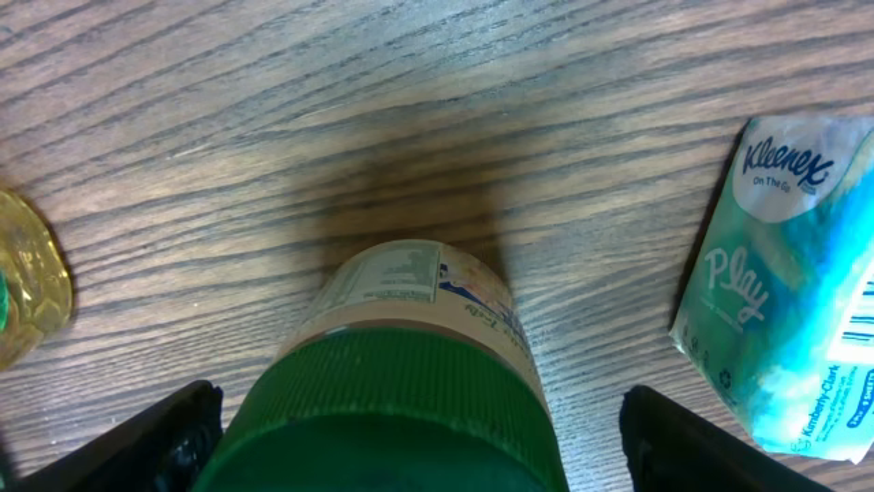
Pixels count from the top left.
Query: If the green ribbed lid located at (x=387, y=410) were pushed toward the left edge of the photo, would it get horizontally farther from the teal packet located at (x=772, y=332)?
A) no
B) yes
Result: B
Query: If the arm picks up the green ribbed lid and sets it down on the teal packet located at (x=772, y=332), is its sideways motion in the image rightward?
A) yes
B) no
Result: A
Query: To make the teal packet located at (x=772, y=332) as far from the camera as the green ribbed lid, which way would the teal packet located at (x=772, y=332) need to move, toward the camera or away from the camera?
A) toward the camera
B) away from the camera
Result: A
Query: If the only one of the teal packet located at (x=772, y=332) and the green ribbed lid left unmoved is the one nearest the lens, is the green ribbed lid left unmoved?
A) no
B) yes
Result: B
